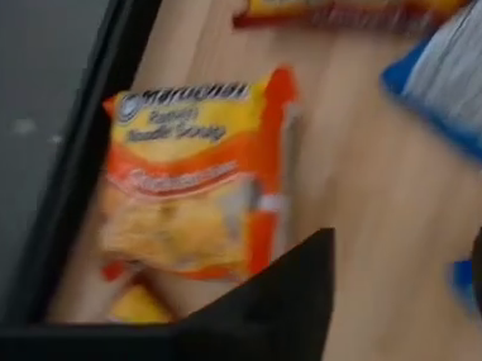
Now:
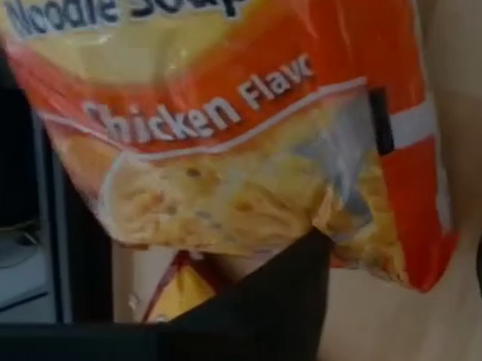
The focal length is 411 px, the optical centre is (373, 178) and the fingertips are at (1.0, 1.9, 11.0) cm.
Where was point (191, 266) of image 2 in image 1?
[143, 284]
